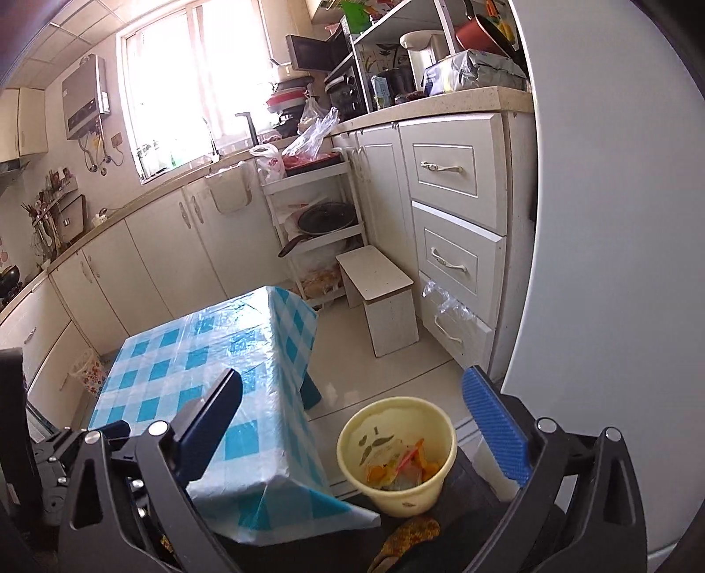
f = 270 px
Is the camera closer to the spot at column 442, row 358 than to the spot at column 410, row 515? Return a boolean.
False
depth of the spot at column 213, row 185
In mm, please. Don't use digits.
Nine hundred forty-eight millimetres
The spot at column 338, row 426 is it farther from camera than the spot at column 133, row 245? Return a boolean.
False
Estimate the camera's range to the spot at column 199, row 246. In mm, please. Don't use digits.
One thousand one hundred sixty-eight millimetres
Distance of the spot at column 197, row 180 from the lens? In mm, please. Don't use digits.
One thousand seventeen millimetres
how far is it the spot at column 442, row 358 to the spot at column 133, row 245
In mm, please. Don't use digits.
One thousand five hundred twelve millimetres
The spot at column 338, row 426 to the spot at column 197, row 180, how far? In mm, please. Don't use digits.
One thousand one hundred sixty-nine millimetres
